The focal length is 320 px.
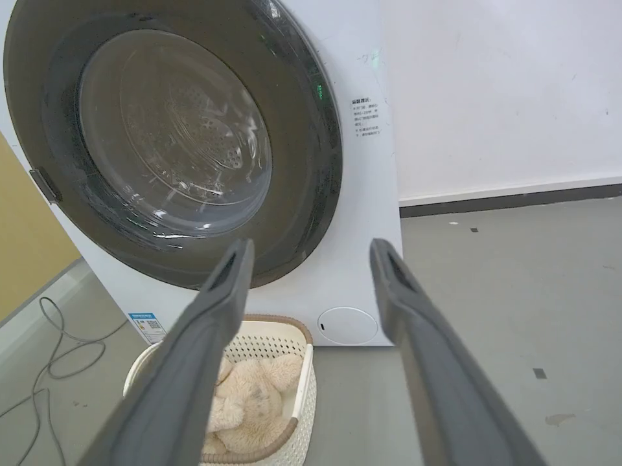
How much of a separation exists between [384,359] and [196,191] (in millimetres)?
489

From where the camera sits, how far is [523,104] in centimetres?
80.7

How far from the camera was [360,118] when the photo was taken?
1.292 feet

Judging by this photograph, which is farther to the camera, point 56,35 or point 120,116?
point 120,116

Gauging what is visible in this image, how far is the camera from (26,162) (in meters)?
0.51

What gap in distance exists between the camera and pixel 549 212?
91.8 centimetres

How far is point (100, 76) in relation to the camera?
44.0cm

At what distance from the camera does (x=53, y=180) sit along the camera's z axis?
49.0 centimetres

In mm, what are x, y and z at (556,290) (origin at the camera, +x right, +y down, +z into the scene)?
(542, 128, 695)

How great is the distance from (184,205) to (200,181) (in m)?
0.06

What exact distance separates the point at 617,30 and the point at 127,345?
56.68 inches

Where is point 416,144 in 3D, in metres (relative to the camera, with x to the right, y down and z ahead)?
(0.301, -0.254, 0.905)

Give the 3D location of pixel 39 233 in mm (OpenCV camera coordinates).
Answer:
(-926, 3, 1041)

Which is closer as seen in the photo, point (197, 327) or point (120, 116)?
point (197, 327)

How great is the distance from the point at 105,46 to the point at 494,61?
2.715 feet

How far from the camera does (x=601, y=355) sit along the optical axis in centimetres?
55.4

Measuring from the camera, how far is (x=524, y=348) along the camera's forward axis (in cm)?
60.2

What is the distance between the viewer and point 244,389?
0.52 meters

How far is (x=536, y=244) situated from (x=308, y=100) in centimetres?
77.8

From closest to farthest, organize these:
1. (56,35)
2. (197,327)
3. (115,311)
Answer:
(197,327)
(56,35)
(115,311)

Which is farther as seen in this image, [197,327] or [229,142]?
[229,142]

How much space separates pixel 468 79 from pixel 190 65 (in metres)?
0.70

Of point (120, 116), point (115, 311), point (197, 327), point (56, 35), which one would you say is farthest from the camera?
point (115, 311)
